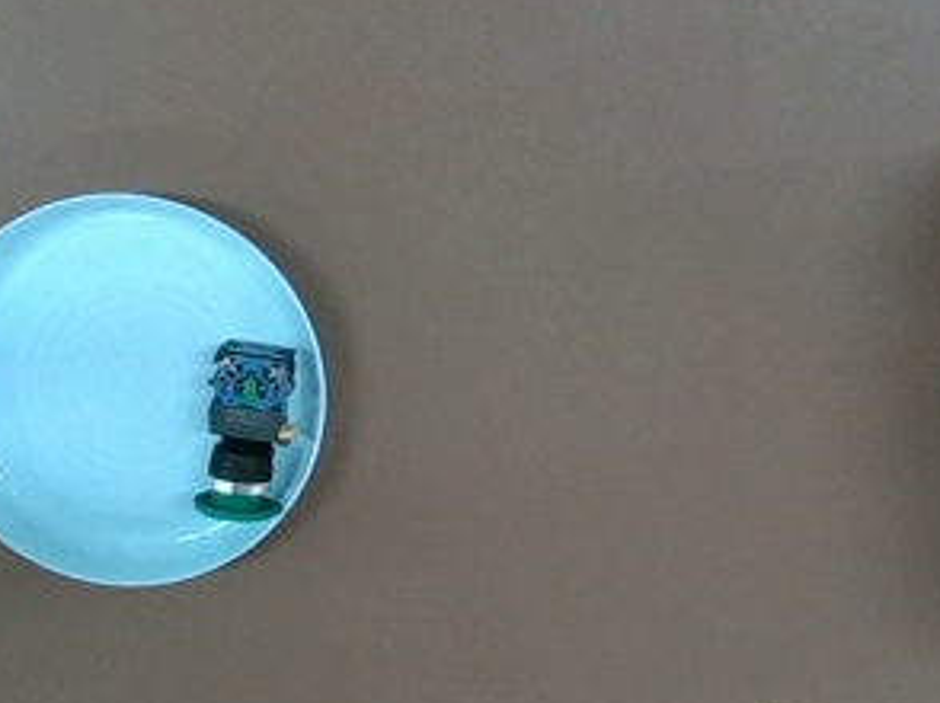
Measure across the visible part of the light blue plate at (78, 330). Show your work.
True size: about 18.2 cm
Edge pixels: (123, 196), (123, 583)
Size in pixels = 583 - 196 = 387 px
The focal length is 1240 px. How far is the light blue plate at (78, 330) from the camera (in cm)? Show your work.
Depth = focal length * true size / size in pixels = 1240 * 18.2 / 387 = 58.3 cm
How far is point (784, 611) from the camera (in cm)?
60.4
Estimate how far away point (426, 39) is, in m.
0.564
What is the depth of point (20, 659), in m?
0.605
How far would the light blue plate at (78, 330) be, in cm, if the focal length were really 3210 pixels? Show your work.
Depth = focal length * true size / size in pixels = 3210 * 18.2 / 387 = 151.0 cm
